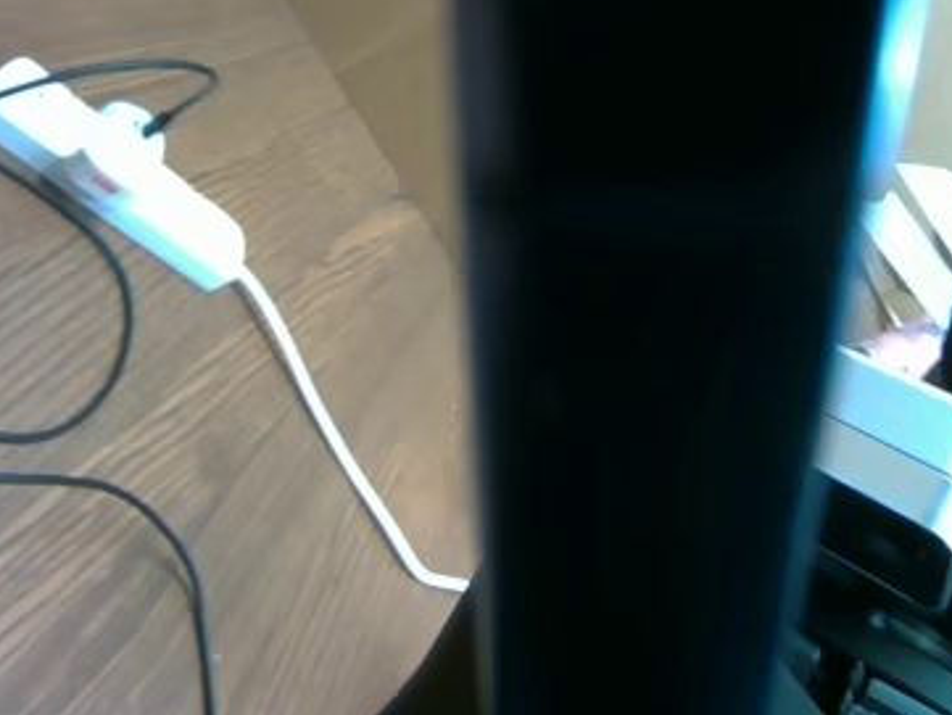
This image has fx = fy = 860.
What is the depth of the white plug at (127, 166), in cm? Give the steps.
True span ≈ 18.6 cm
Edges: (22, 92), (244, 249)
Apparent span = √((244 − 22)² + (249 − 92)²) = 272 px
Distance from the camera = focal length × true span ÷ apparent span = 860 × 18.6 ÷ 272 = 58.8 cm
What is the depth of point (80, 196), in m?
0.580
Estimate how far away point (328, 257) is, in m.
0.833
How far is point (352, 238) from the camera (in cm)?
89.1
